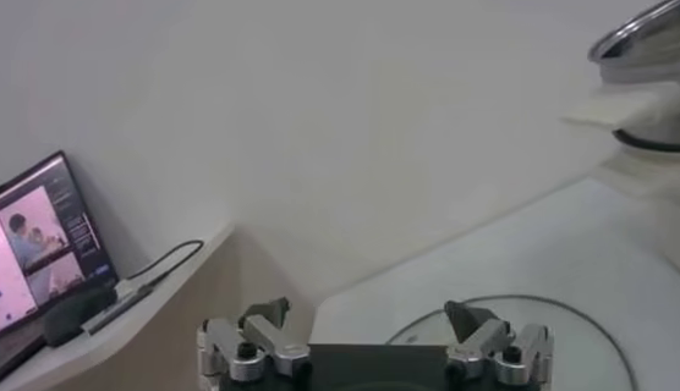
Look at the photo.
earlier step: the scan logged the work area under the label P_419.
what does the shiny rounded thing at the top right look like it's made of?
it looks like shiny metal, maybe with some glass.
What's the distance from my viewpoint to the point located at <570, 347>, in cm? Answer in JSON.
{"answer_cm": 35.9}
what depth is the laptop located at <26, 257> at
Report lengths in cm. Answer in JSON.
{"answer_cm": 71.4}
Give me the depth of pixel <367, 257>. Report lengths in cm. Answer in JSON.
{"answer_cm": 69.9}
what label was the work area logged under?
P_419
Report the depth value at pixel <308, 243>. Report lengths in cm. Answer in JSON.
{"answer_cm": 70.5}
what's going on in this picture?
a two-fingered gripper points toward a plain pale wall, with a lit screen on a ledge to the left and a white surface with some shiny metal items to the right.
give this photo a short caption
gripper view of a pale wall and white surfaces
